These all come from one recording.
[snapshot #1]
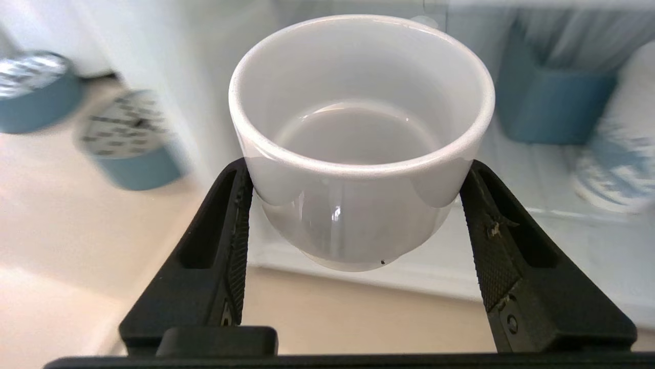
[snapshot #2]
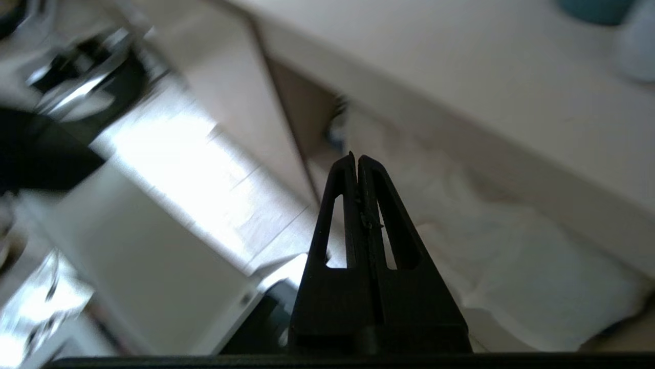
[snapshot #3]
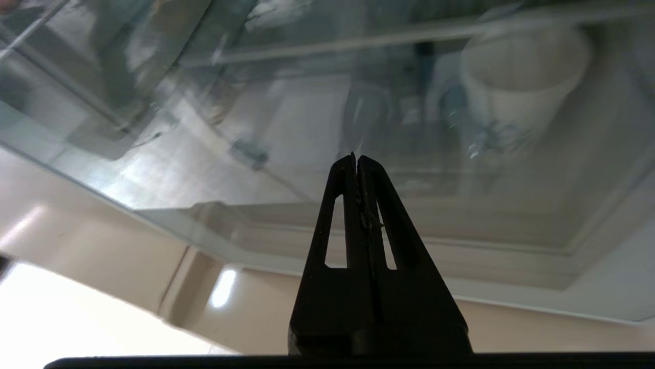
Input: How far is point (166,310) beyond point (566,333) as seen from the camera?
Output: 10.4 centimetres
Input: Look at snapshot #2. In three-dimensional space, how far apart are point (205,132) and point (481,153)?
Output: 161.2 centimetres
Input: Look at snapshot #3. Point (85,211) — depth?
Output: 54.6 centimetres
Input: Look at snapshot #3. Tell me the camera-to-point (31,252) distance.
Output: 53.7 centimetres
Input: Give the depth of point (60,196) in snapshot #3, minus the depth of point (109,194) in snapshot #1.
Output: 22.7 centimetres
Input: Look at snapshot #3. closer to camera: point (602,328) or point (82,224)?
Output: Point (602,328)
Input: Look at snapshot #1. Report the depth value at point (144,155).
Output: 32.8 centimetres
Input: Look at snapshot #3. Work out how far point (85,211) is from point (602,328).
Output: 68.5 centimetres
